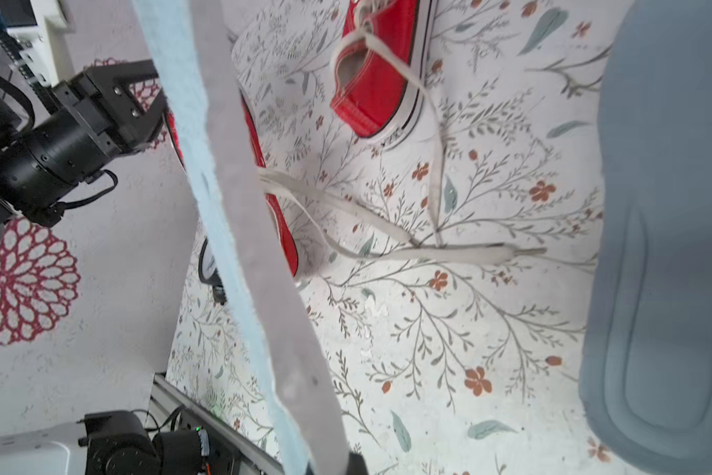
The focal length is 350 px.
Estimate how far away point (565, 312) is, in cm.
20.4
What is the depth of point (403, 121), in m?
0.310
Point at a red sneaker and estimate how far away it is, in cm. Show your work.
Pixel: (377, 102)
Edges: (335, 50), (425, 61)
Size in the image = √((425 - 335)² + (61 - 50)²) = 91 px
Real size ≈ 8.5 cm
Distance from the camera = focal length · real size / size in the image = 350 · 8.5 / 91 = 32.7 cm
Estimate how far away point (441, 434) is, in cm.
24.5
